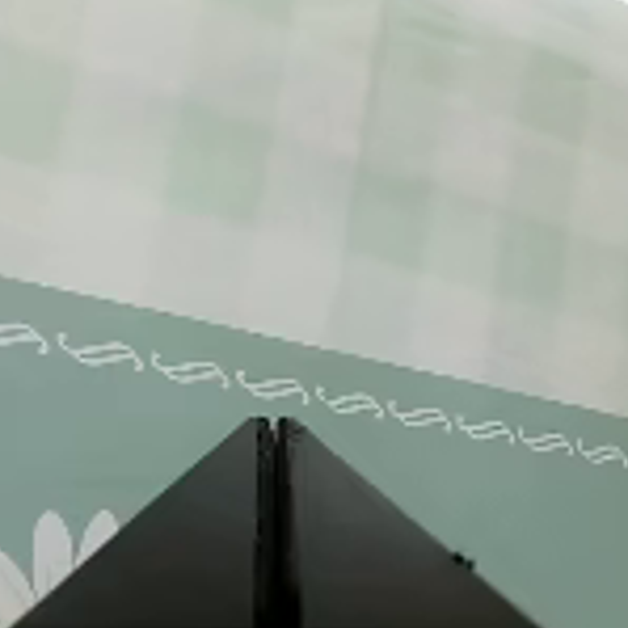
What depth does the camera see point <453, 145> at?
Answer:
42.9 centimetres.
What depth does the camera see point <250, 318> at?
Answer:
37.5 centimetres.
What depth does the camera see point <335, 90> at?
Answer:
40.1 centimetres.
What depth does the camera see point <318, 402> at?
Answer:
38.7 centimetres.
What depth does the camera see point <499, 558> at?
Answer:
42.6 centimetres.
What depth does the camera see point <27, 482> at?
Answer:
32.8 centimetres.
